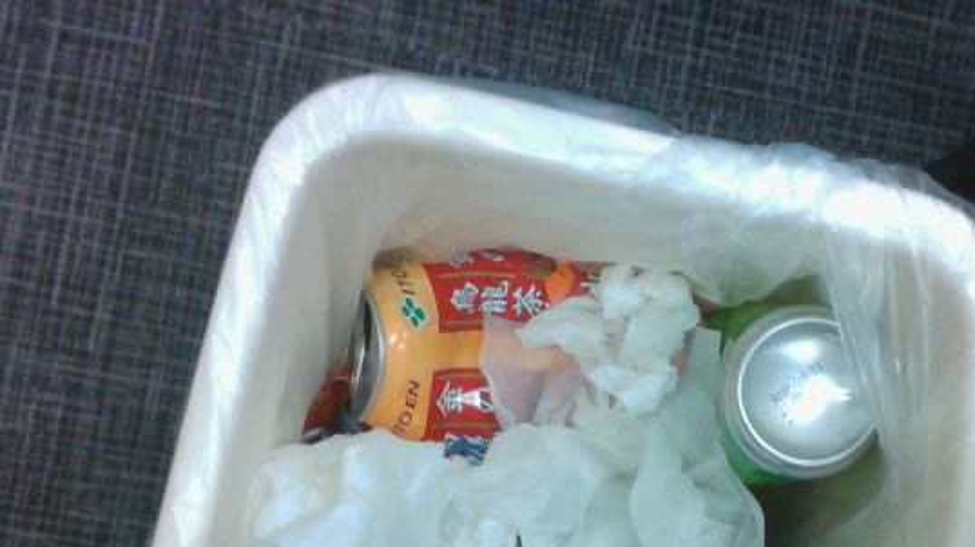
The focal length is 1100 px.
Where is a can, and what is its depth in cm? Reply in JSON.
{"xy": [794, 412], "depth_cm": 34.5}
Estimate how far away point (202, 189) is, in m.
0.644
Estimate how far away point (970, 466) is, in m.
0.309
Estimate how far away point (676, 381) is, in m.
0.395
